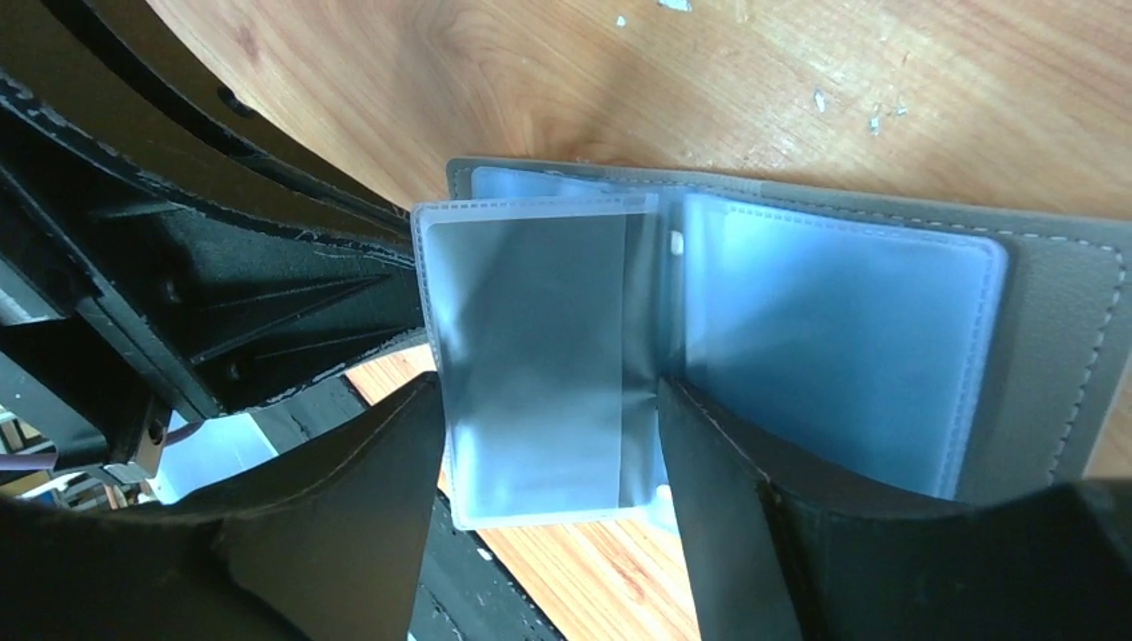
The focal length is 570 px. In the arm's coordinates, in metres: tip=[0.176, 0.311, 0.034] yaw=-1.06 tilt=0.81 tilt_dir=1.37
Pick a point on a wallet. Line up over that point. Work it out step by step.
Wallet: pixel (901, 327)
Going straight down, the gripper lands at: (537, 386)
Error right in the image ≈ 0.075 m
Error up in the image ≈ 0.029 m
Image right, in the arm's axes = (cos(yaw), sin(yaw)) = (cos(-1.06), sin(-1.06)) = (0.489, -0.872)
Image up, in the arm's axes = (-sin(yaw), cos(yaw)) = (0.872, 0.489)
Move = error right · image right + error up · image up = 0.075 · (0.489, -0.872) + 0.029 · (0.872, 0.489) = (0.062, -0.051) m
New position = tip + move = (0.176, 0.311) + (0.062, -0.051) = (0.238, 0.260) m
Length of the move = √(0.062² + (-0.051)²) = 0.080 m
Lined up to begin with (within 0.02 m)? 0.080 ≥ 0.02, so no
